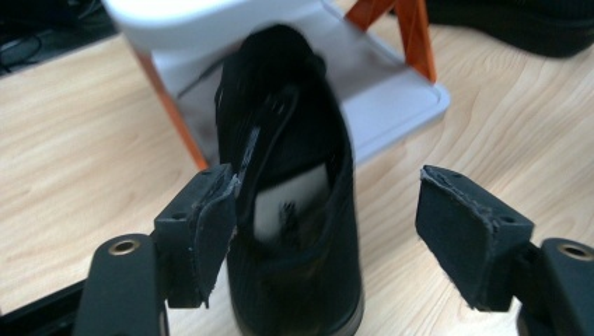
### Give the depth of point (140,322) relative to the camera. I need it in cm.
4.6

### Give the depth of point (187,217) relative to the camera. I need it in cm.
6.7

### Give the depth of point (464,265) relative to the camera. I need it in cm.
7.7

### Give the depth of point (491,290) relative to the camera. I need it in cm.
7.0

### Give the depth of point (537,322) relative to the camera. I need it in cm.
6.0

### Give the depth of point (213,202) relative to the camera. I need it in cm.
7.7

